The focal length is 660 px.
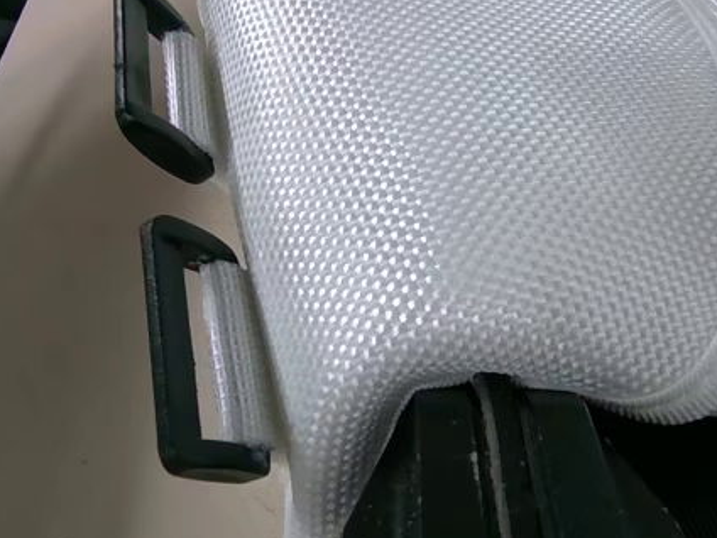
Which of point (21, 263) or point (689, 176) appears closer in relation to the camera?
point (689, 176)

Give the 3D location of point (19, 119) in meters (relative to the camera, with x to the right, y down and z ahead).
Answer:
(-0.109, -0.048, 0.230)

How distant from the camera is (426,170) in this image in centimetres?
8.1

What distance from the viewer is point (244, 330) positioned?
0.273 ft

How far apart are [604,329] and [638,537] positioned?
23 millimetres

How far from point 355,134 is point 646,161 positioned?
0.128 ft

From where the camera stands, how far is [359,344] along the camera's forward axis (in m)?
0.071

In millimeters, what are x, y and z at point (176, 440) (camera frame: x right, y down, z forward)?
(-18, 17, 66)

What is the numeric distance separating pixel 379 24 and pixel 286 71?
0.051 ft

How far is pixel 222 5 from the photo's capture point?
0.112 m

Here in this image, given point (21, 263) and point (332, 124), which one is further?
point (21, 263)

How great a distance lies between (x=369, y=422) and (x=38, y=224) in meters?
0.144

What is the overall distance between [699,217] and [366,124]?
4.5 centimetres

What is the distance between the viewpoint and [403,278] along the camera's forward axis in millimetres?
72

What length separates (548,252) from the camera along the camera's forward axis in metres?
0.073

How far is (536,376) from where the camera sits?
0.070 m

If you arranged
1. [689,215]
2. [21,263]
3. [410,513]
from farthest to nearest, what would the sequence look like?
[21,263]
[689,215]
[410,513]

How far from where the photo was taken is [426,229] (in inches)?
2.96

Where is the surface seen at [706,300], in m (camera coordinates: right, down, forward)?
(0.042, 0.004, 0.076)

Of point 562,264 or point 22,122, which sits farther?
point 22,122

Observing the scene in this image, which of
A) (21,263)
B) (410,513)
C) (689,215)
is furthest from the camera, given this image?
(21,263)

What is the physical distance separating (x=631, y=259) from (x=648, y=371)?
0.044 feet

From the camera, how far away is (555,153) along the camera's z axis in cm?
8.3
